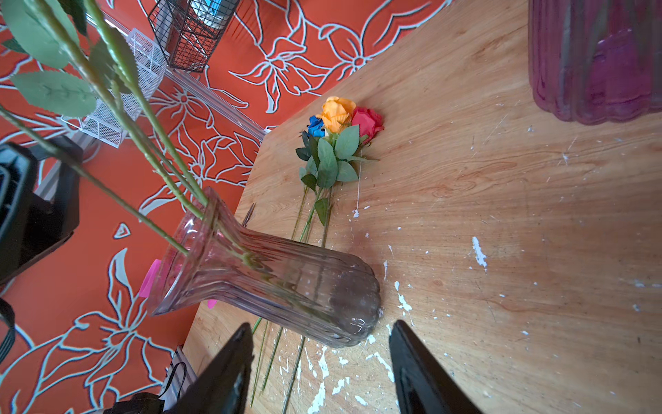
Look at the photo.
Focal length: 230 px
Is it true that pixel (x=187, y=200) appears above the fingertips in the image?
Yes.
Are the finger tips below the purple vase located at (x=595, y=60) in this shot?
Yes.
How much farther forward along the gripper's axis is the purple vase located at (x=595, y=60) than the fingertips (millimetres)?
123 mm.
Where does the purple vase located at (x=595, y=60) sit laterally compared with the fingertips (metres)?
0.194 m to the right.
